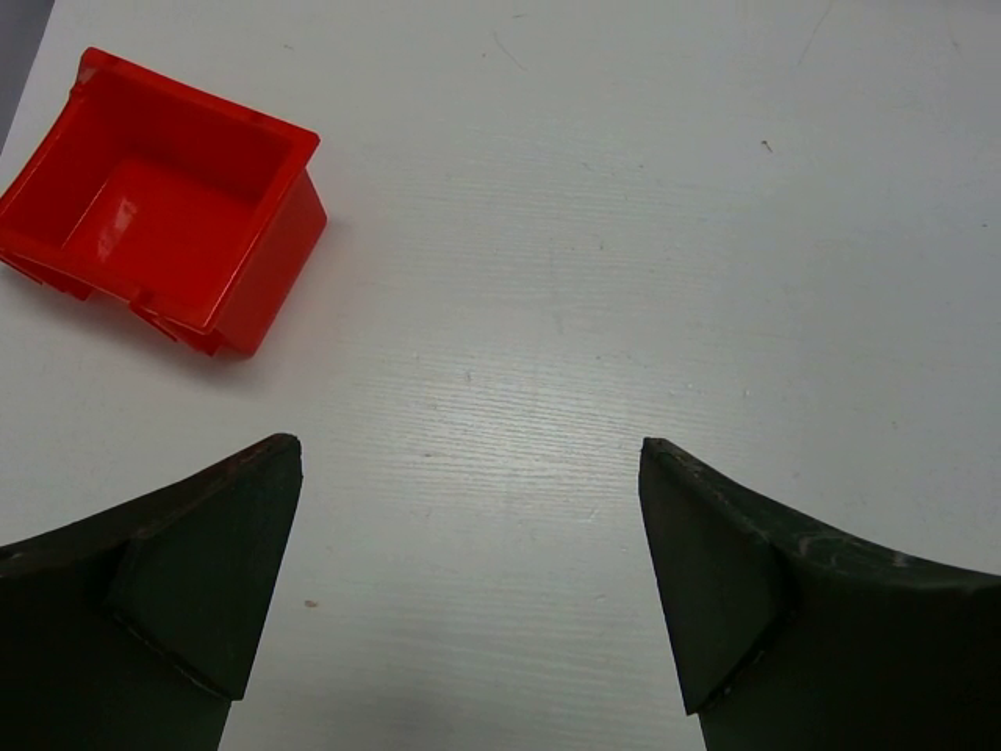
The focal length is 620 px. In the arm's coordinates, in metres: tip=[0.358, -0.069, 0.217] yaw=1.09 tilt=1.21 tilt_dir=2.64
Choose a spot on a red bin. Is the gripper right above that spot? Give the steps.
Red bin: pixel (165, 196)
Spot straight below the gripper: (459, 526)
Error right in the image ≈ -0.194 m
Error up in the image ≈ 0.205 m
Image right, in the arm's axes = (cos(yaw), sin(yaw)) = (cos(1.09), sin(1.09)) = (0.462, 0.887)
Image up, in the arm's axes = (-sin(yaw), cos(yaw)) = (-0.887, 0.462)
Move = error right × image right + error up × image up = -0.194 × (0.462, 0.887) + 0.205 × (-0.887, 0.462) = (-0.271, -0.077) m
Target = tip + move = (0.358, -0.069) + (-0.271, -0.077) = (0.087, -0.146) m
Length of the move = √((-0.271)² + (-0.077)²) = 0.282 m
Lined up (within 0.02 m)? 0.282 ≥ 0.02, so no
